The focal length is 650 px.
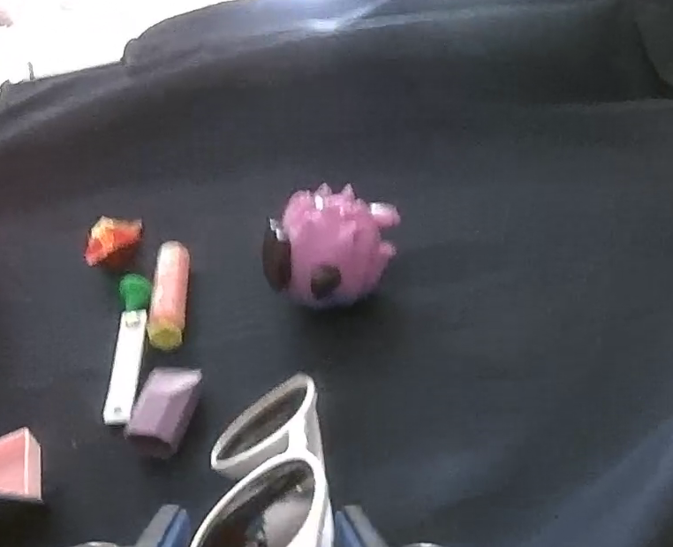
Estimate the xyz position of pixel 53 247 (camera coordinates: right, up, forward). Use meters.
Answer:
(-0.169, 0.019, 0.371)

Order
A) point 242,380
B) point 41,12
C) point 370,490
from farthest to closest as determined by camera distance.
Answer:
point 41,12 → point 242,380 → point 370,490

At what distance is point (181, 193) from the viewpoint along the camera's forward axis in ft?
1.264

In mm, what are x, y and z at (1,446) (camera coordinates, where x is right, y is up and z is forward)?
(-132, -66, 229)

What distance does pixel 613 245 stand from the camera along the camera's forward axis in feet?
0.956

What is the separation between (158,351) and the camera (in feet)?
0.936

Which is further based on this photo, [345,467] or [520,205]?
[520,205]

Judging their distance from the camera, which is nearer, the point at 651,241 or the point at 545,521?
the point at 545,521

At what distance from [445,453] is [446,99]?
243mm

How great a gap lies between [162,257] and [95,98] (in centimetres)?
17.2

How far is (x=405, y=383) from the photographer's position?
0.821 ft

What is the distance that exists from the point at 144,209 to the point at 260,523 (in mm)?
282

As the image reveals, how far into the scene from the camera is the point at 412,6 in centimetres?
43.7

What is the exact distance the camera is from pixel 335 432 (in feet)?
0.780

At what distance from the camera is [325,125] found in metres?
0.398

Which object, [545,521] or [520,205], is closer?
[545,521]

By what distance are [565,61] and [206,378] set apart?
0.944ft

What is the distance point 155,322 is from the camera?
0.285 m

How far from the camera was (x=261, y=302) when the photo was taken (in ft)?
0.983

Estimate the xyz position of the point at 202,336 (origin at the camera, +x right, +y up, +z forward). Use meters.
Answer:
(-0.060, -0.028, 0.289)

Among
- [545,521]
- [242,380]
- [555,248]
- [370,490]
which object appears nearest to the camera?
[545,521]

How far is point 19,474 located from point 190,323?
10.8cm
